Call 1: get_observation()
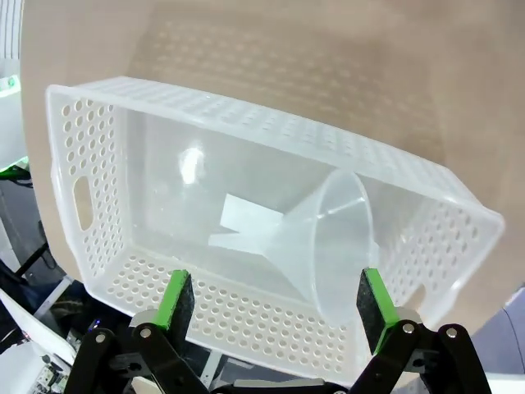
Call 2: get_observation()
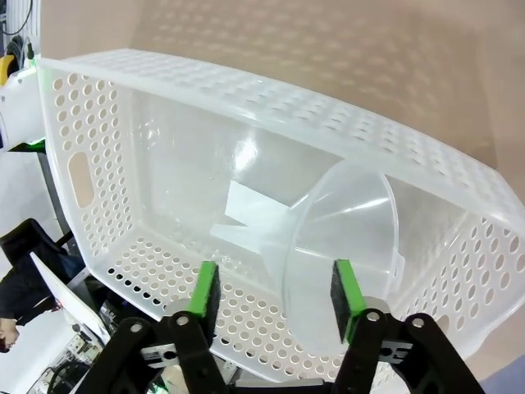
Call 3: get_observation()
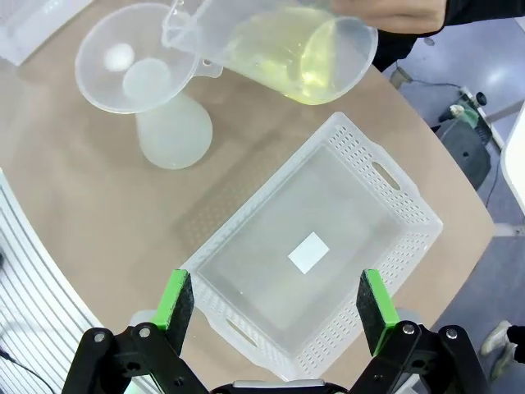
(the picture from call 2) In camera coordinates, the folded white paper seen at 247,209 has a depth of 22.6 centimeters.
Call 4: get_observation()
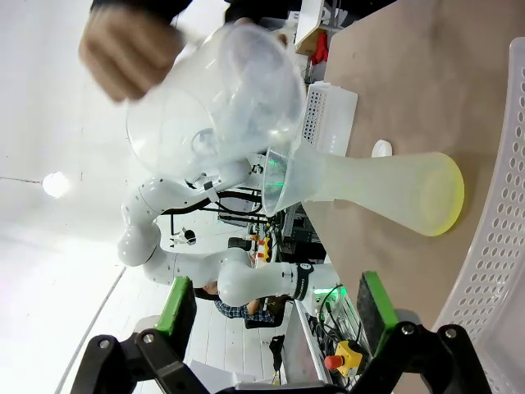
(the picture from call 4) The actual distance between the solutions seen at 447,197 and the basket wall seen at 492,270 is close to 11.3 centimeters.
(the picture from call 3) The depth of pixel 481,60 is 160.0 centimeters.
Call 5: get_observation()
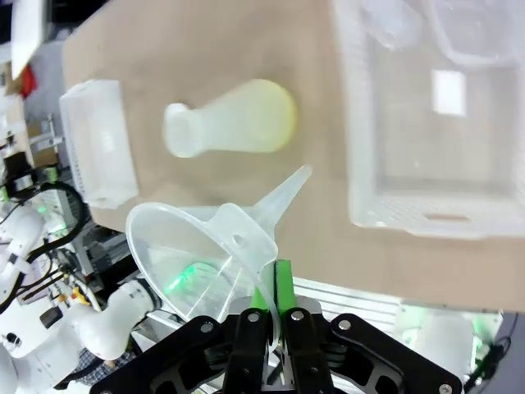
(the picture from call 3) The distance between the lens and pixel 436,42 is 156.5 centimeters.
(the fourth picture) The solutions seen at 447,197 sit 28.4 centimeters from the camera.
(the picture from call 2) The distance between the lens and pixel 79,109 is 17.7 centimeters.
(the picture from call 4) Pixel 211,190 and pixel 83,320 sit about 313.8 centimeters from each other.
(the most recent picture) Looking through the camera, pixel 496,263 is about 30.5 centimeters away.
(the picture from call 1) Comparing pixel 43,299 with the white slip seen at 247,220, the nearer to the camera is the white slip seen at 247,220.
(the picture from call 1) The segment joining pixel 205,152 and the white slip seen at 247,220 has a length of 6.9 centimeters.
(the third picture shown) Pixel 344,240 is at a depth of 41.5 centimeters.
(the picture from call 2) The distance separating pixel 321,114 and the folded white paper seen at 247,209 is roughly 12.1 centimeters.
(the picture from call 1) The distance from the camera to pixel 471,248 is 14.3 centimeters.
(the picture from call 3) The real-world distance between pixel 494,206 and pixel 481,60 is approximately 112.7 centimeters.
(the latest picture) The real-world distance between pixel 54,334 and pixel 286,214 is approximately 67.9 centimeters.
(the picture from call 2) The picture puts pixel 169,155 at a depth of 23.2 centimeters.
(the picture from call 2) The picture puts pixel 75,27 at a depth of 20.1 centimeters.
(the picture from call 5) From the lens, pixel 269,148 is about 39.6 centimeters away.
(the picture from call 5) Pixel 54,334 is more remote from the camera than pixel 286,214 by 12.1 centimeters.
